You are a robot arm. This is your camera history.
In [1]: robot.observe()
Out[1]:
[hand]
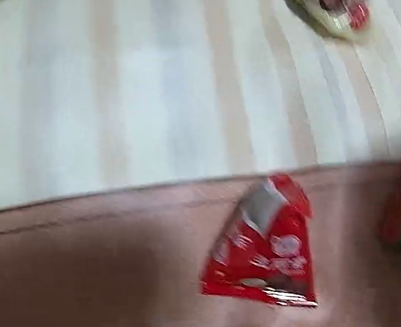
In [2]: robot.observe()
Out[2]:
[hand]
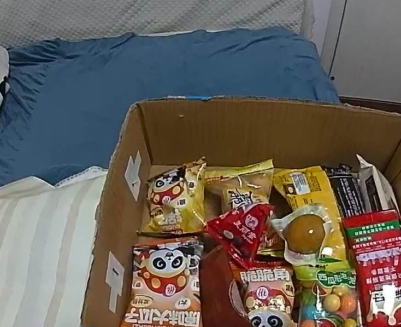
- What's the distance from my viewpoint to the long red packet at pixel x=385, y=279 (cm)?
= 28.0
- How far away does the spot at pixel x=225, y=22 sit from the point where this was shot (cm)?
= 149.1
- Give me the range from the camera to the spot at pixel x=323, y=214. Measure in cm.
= 33.9
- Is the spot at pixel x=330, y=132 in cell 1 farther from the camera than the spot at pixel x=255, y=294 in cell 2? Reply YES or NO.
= NO
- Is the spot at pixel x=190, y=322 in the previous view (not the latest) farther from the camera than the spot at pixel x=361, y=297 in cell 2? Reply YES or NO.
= NO
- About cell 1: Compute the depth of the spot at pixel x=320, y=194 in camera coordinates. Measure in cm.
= 18.9
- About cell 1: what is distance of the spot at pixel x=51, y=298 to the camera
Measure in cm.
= 15.4
